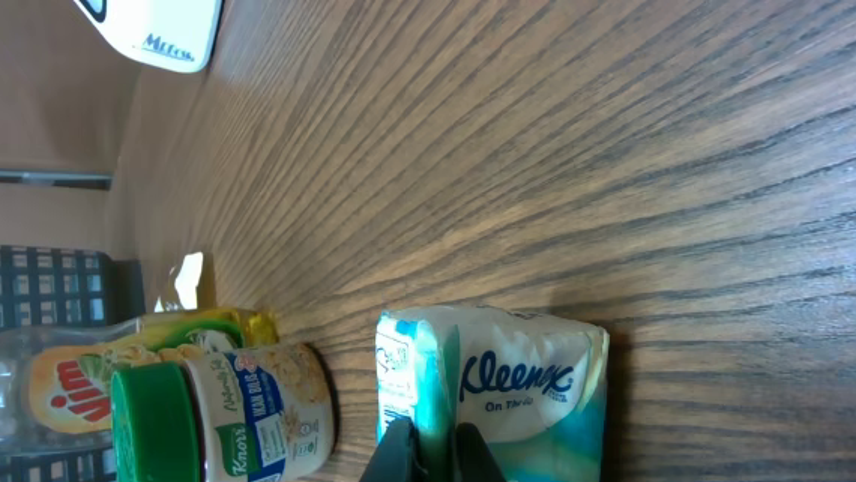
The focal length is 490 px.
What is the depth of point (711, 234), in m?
0.10
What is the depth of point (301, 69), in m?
0.25
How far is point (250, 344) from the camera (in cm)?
27.7
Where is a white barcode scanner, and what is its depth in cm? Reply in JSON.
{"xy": [161, 30], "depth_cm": 33.3}
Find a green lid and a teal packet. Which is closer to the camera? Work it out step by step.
Green lid: pixel (155, 422), depth ≈ 18.6 cm
Teal packet: pixel (494, 368), depth ≈ 9.8 cm
Depths: 9.8 < 18.6
Answer: teal packet
